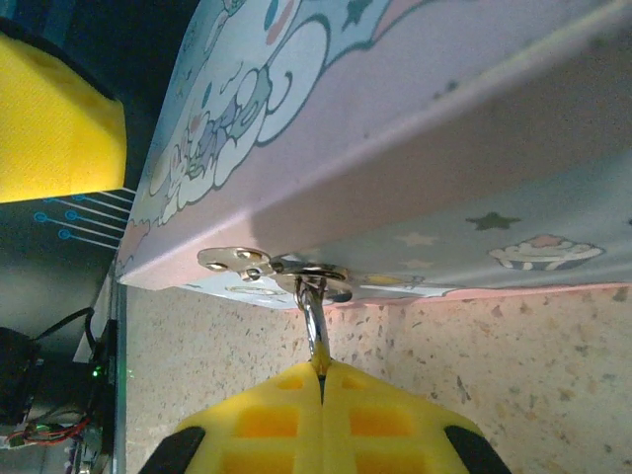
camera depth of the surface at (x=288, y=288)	4 inches
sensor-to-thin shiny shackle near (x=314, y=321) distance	4 inches
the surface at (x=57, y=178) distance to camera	5 inches
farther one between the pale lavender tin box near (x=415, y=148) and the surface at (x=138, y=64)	the surface at (x=138, y=64)
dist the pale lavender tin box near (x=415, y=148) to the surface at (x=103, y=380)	19 inches
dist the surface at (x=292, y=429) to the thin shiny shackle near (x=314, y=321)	1 inch
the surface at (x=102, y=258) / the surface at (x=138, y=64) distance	13 inches
